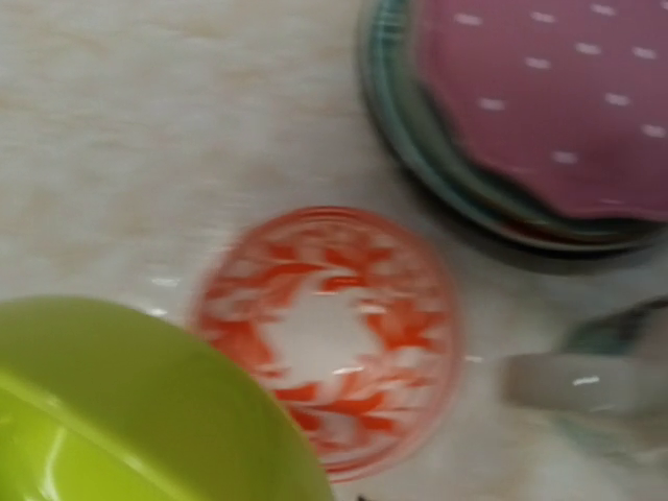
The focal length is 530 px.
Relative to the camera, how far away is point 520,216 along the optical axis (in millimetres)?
238

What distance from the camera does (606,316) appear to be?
27.0 cm

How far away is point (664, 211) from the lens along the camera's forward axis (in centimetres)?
21.8

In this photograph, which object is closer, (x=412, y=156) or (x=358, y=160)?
(x=412, y=156)

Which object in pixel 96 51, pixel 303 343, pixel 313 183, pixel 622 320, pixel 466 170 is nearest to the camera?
pixel 622 320

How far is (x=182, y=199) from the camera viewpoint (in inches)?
11.42

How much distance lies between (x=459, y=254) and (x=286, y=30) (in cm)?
17.0

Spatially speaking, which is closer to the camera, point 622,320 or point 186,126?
point 622,320

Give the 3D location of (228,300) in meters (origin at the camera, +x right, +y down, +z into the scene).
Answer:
(-0.045, 0.022, 0.235)

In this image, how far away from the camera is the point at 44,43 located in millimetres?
317

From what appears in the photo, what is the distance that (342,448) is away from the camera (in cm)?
22.3

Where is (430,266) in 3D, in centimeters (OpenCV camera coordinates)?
(4.4, 0.7, 23.1)

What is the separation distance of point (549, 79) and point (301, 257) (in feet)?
0.50

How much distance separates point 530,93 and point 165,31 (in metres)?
0.22

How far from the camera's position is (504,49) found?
253mm

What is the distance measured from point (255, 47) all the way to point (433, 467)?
259 mm

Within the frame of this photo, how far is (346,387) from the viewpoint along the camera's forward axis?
9.92 inches

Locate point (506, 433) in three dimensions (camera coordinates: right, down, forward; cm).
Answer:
(9.3, 9.5, 26.1)

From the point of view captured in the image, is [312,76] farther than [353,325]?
Yes

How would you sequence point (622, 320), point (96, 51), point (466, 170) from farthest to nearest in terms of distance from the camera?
point (96, 51) → point (466, 170) → point (622, 320)

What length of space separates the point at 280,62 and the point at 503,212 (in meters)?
0.16

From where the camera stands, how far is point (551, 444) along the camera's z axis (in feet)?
0.85

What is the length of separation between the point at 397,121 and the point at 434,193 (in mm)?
40
